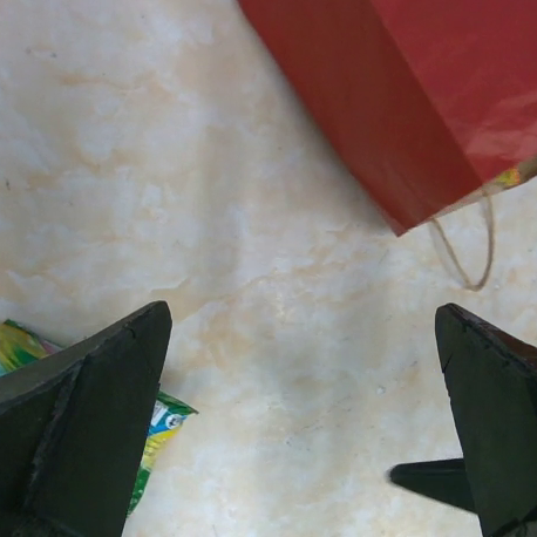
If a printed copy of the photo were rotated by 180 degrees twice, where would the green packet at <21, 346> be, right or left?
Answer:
left
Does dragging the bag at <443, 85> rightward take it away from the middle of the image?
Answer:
yes
